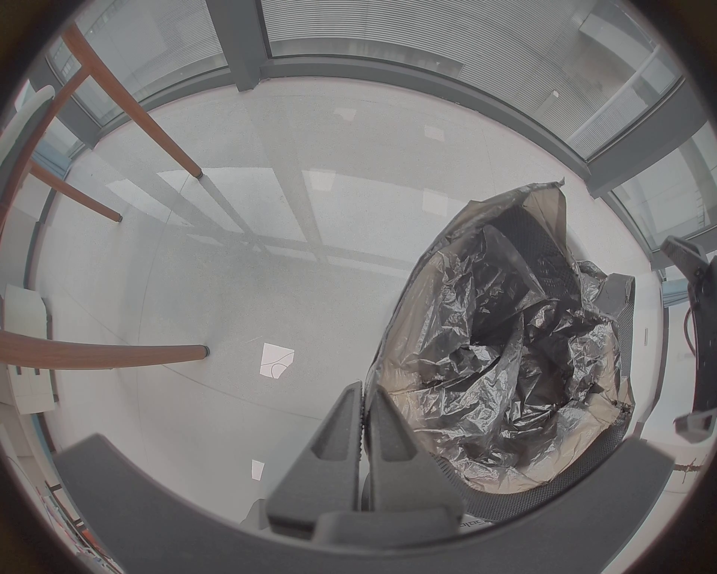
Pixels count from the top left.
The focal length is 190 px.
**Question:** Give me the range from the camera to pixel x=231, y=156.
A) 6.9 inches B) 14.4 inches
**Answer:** B) 14.4 inches

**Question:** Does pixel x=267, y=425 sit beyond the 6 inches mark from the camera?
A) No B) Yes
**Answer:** B) Yes

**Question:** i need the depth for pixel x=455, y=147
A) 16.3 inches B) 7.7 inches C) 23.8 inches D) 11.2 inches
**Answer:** A) 16.3 inches

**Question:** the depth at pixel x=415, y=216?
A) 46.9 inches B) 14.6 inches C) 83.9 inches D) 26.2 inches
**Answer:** B) 14.6 inches

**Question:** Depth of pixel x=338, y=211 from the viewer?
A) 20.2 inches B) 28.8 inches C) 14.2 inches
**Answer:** C) 14.2 inches

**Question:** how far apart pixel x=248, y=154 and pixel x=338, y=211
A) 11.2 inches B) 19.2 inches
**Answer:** A) 11.2 inches

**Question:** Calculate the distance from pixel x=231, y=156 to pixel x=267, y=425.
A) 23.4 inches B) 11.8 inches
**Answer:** A) 23.4 inches

